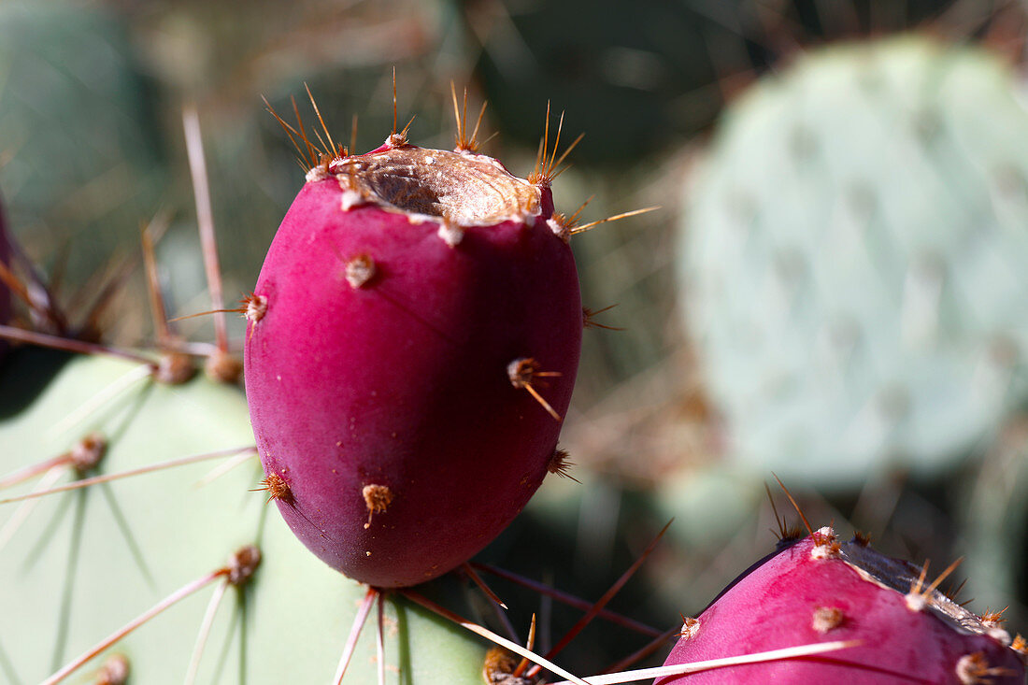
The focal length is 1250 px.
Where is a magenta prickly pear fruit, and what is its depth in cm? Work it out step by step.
Position in the image: (411, 356)
Opposite edges: (378, 584), (442, 152)
Size in the image = √((442 - 378)² + (584 - 152)²) = 437 px
True size ≈ 5.7 cm
Distance = focal length × true size / size in the image = 1250 × 5.7 / 437 = 16.3 cm
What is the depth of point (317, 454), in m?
0.167
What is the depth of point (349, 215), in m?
0.157
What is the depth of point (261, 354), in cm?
16.6
